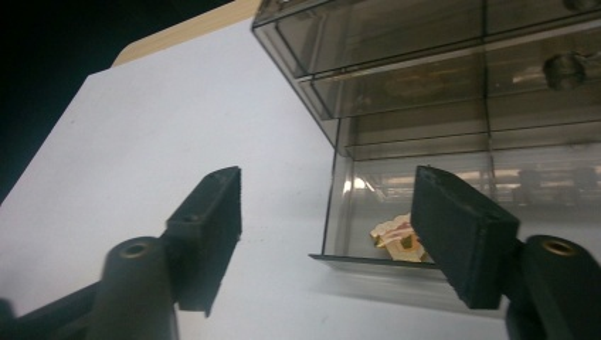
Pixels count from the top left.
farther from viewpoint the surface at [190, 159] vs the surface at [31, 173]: surface at [31, 173]
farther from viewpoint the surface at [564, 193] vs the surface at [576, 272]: surface at [564, 193]
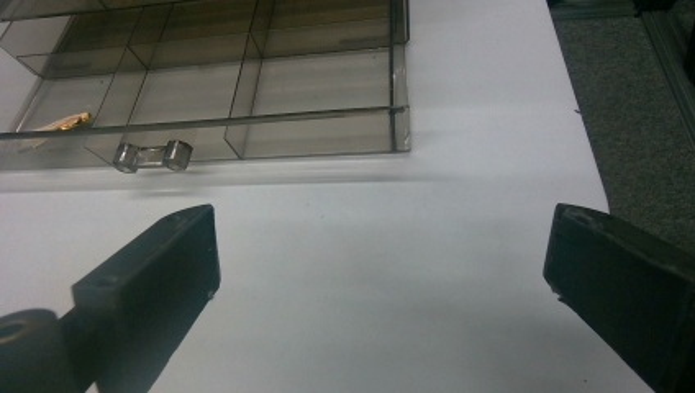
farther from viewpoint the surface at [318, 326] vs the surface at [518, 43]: surface at [518, 43]
